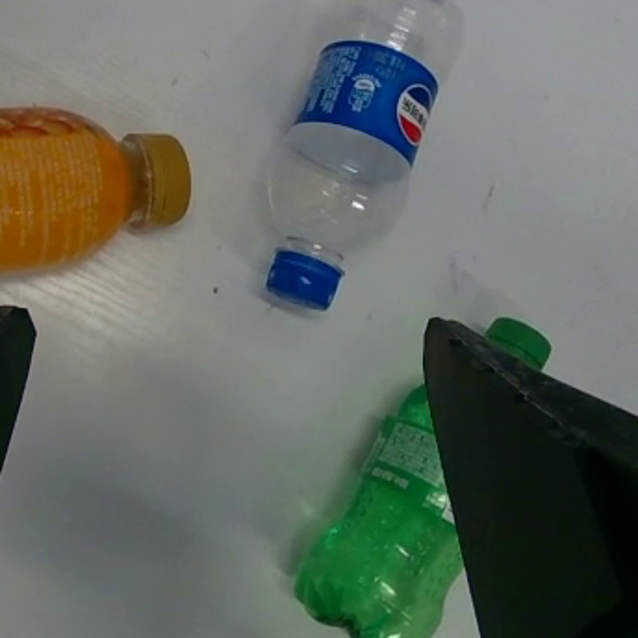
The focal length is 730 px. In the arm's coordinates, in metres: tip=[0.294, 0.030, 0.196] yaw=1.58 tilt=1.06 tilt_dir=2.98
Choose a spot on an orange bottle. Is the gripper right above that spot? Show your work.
Orange bottle: pixel (2, 190)
Spot straight below the gripper: (115, 345)
Error right in the image ≈ -0.049 m
Error up in the image ≈ 0.051 m
Image right, in the arm's axes = (cos(yaw), sin(yaw)) = (cos(1.58), sin(1.58)) = (-0.009, 1.000)
Image up, in the arm's axes = (-sin(yaw), cos(yaw)) = (-1.000, -0.009)
Move = error right × image right + error up × image up = -0.049 × (-0.009, 1.000) + 0.051 × (-1.000, -0.009) = (-0.051, -0.049) m
Target = tip + move = (0.294, 0.030) + (-0.051, -0.049) = (0.243, -0.019) m
Distance to move = √((-0.051)² + (-0.049)²) = 0.071 m
Lined up (within 0.02 m)? 0.071 ≥ 0.02, so no
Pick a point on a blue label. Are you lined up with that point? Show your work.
Blue label: pixel (370, 88)
Spot straight below the gripper: (115, 345)
Error right in the image ≈ 0.095 m
Error up in the image ≈ 0.108 m
Image right, in the arm's axes = (cos(yaw), sin(yaw)) = (cos(1.58), sin(1.58)) = (-0.009, 1.000)
Image up, in the arm's axes = (-sin(yaw), cos(yaw)) = (-1.000, -0.009)
Move = error right × image right + error up × image up = 0.095 × (-0.009, 1.000) + 0.108 × (-1.000, -0.009) = (-0.109, 0.094) m
Target = tip + move = (0.294, 0.030) + (-0.109, 0.094) = (0.185, 0.124) m
Distance to move = √((-0.109)² + 0.094²) = 0.144 m
Lined up (within 0.02 m)? 0.144 ≥ 0.02, so no
